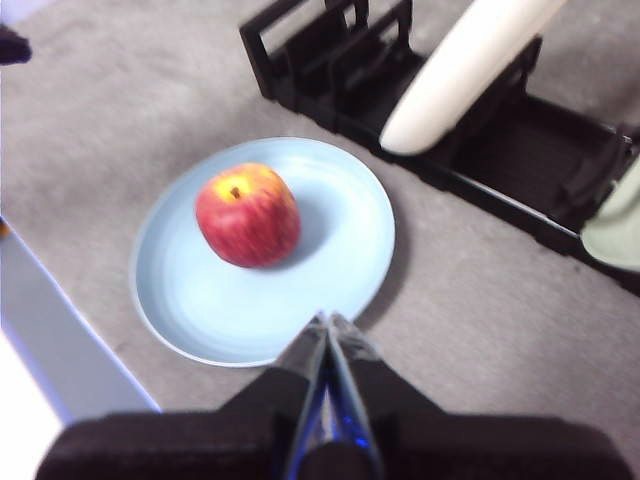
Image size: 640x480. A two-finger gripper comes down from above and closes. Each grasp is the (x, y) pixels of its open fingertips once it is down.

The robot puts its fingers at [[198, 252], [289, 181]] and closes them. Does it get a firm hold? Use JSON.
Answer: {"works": true}

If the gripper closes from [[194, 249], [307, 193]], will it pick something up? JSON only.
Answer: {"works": true}

